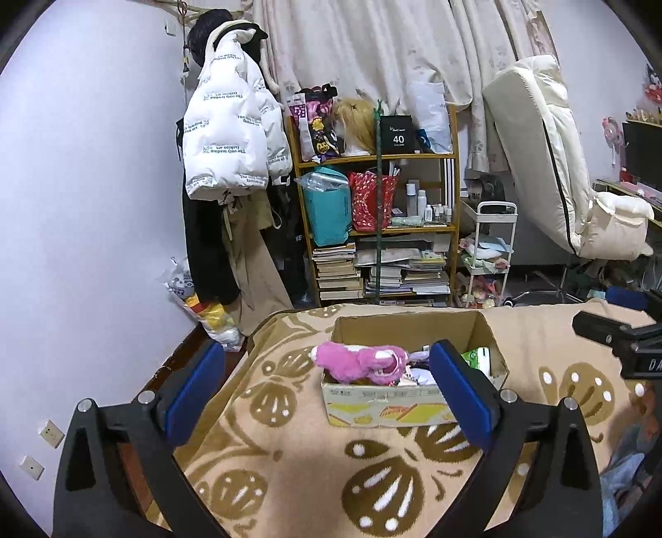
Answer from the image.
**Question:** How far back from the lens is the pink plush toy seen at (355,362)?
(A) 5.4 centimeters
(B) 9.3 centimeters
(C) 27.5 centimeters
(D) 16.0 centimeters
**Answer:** (C) 27.5 centimeters

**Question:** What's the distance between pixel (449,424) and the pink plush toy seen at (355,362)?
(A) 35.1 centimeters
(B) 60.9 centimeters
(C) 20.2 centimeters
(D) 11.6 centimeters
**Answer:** (C) 20.2 centimeters

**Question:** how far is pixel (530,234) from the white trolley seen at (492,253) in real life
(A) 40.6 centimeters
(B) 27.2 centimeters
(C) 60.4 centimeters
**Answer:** (C) 60.4 centimeters

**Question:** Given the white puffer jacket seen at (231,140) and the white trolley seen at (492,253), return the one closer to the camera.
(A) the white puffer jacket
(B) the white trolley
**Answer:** (A) the white puffer jacket

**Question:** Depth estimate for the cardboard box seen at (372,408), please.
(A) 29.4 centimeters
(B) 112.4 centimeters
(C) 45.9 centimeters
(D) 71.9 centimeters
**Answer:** (A) 29.4 centimeters

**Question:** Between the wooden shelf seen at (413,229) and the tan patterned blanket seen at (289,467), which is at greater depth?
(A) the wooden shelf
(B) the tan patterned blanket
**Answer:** (A) the wooden shelf

